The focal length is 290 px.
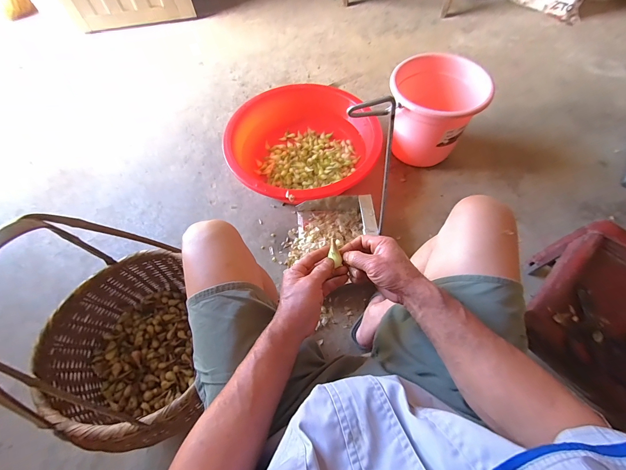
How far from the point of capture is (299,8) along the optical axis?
5.623 ft

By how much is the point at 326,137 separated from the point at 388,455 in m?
1.11

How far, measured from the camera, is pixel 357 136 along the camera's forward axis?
3.843 feet

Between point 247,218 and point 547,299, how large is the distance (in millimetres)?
870

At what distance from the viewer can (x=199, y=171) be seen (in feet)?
3.76

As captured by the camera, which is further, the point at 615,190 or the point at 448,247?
the point at 615,190

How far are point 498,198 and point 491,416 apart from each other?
3.241ft

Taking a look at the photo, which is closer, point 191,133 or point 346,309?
point 346,309

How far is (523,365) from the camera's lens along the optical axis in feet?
1.08

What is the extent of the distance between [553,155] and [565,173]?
11.3 cm

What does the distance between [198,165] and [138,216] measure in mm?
292

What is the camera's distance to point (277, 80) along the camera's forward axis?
1.41 m

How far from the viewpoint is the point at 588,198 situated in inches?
43.03

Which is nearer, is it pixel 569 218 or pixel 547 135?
pixel 569 218

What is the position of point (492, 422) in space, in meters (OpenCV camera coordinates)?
(0.206, 0.216, 0.333)

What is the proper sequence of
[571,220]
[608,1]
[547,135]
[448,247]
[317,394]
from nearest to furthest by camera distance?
[317,394] < [448,247] < [571,220] < [547,135] < [608,1]

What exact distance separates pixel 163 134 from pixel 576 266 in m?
1.46

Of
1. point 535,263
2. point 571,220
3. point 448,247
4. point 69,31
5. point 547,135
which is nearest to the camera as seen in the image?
point 448,247

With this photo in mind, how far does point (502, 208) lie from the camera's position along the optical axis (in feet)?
1.56

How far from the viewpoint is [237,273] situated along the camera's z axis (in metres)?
0.45

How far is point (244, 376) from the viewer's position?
34.1 centimetres

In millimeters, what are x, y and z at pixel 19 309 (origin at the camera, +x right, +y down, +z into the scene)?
(-911, 229, 896)

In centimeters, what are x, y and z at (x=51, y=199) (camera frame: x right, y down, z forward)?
(-96.5, -13.0, 106.9)
